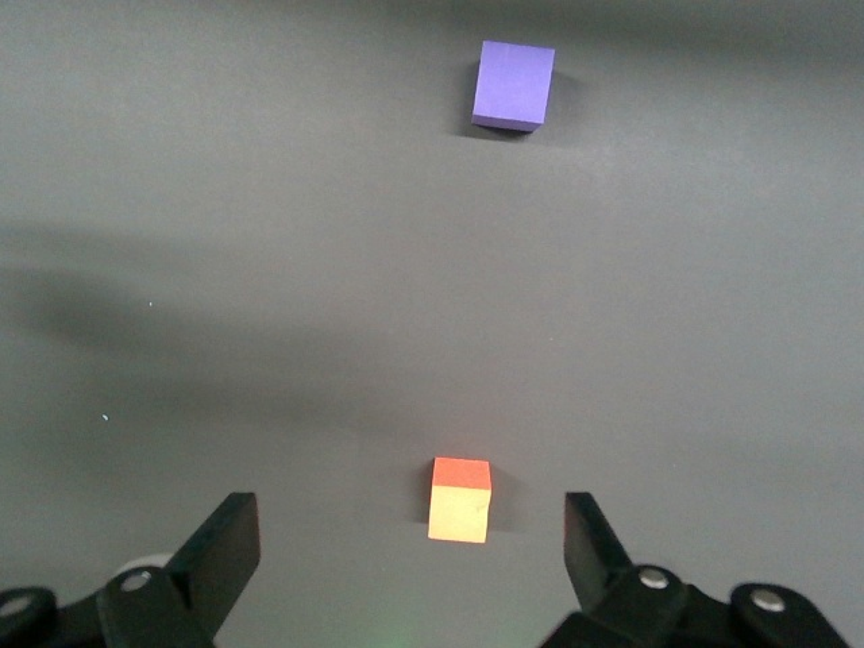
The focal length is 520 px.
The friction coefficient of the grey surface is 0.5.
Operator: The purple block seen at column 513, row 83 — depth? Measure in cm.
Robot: 44.0 cm
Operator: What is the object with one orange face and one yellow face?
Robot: A small block
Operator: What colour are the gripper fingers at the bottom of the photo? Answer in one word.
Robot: Black
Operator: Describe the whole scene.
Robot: Two small blocks sit on a plain grey surface, a purple one near the top and an orange and yellow one lower down. The two black fingers of a gripper reach in from the bottom corners, with the lower block lying between them. Soft shadows fall across the surface.
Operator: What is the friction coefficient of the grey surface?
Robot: 0.5
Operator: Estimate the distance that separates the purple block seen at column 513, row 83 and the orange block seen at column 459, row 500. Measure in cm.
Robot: 39.6 cm
